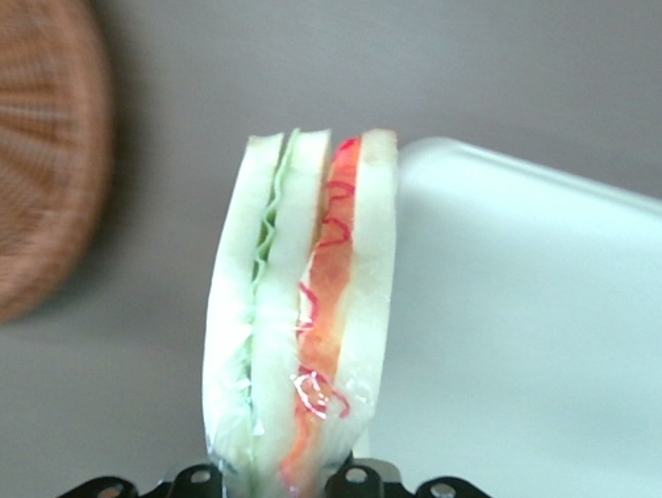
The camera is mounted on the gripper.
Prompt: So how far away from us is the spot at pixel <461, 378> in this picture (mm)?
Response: 343mm or so.

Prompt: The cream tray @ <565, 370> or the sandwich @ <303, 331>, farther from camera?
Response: Probably the cream tray.

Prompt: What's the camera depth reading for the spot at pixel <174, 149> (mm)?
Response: I'd say 327mm.

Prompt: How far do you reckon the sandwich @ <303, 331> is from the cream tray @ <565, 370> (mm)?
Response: ~271mm

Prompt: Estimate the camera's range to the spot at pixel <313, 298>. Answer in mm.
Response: It's about 128mm away.

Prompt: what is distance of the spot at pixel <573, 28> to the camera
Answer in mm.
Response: About 288mm.

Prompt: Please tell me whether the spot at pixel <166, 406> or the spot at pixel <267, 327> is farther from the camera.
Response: The more distant is the spot at pixel <166, 406>.

